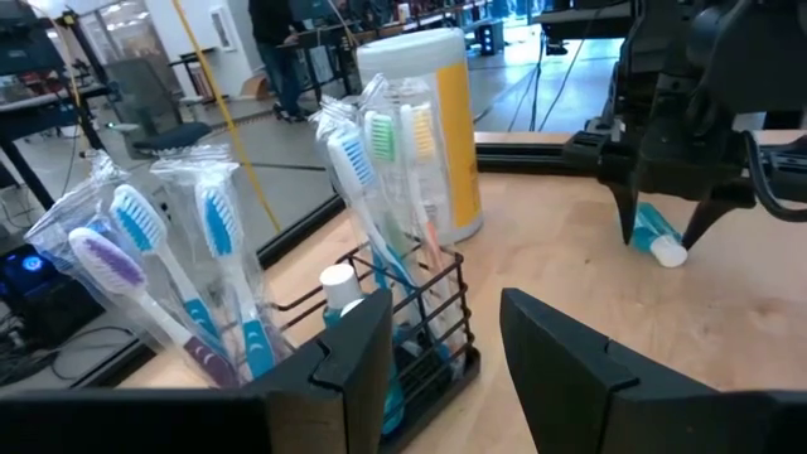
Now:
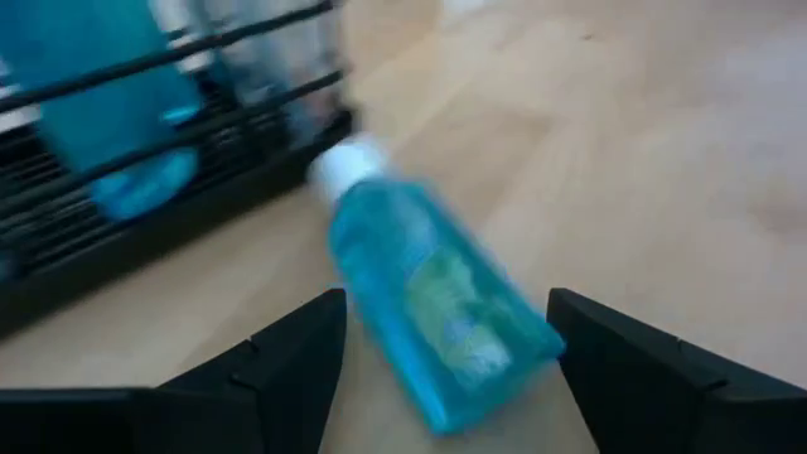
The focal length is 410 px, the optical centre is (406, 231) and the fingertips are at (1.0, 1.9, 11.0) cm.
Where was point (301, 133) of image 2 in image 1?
[455, 368]
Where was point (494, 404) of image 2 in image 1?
out of view
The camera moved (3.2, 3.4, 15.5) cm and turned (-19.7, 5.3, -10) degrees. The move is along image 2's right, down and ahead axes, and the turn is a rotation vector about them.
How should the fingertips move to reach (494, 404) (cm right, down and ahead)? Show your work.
Match in image 1: out of view, so can't triangulate
Estimated depth ≈ 9.0 cm
Right of the camera = (x - centre x) · depth / focal length = (494 - 406) · 9.0 / 410 = 1.9 cm
Down from the camera = (y - centre y) · depth / focal length = (404 - 231) · 9.0 / 410 = 3.8 cm
From the fingertips = (right, down, depth) - fingertips = (1.9, 3.8, 9.0) - (1.0, 1.9, 11.0) = (0.9, 1.9, -2.0) cm
Would the fingertips close on that exact spot? maybe
